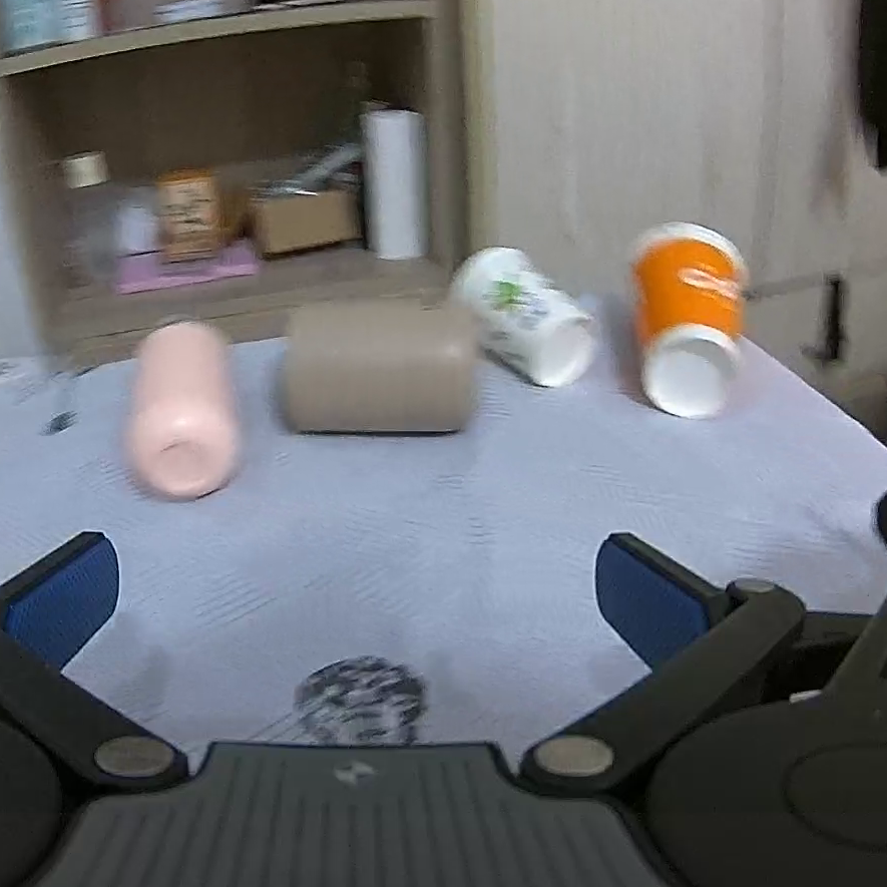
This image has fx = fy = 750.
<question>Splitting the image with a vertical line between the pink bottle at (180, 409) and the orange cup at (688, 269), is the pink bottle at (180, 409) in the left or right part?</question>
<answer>Left.</answer>
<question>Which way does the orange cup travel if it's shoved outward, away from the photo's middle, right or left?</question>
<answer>Right.</answer>
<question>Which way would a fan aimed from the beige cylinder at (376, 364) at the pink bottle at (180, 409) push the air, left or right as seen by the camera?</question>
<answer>Left.</answer>
